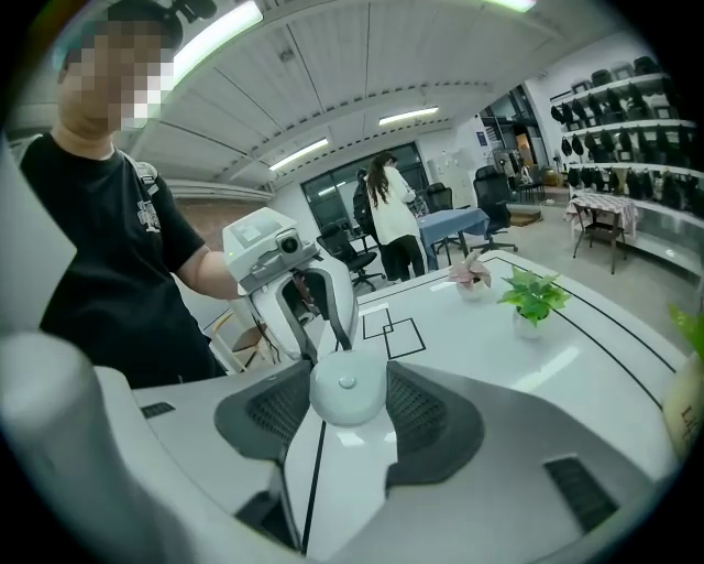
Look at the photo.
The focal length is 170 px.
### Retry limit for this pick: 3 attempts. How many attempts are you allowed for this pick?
3 attempts

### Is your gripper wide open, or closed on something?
It is closed on a round, pale object between its two jaws.

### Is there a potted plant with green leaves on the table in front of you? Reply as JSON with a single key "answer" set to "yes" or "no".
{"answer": "yes"}

### How much distance separates the camera from the round white tape measure at x=349, y=388?
0.10 m

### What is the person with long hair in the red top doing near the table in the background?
The long-haired person's top is white, not red, and they are standing with their back mostly turned to you.

### From the camera's point of view, which is nearer: the spot at x=488, y=215 or the spot at x=447, y=357?
the spot at x=447, y=357

### how far behind the spot at x=243, y=170, depth-wise, is the spot at x=442, y=164?
1.02 m

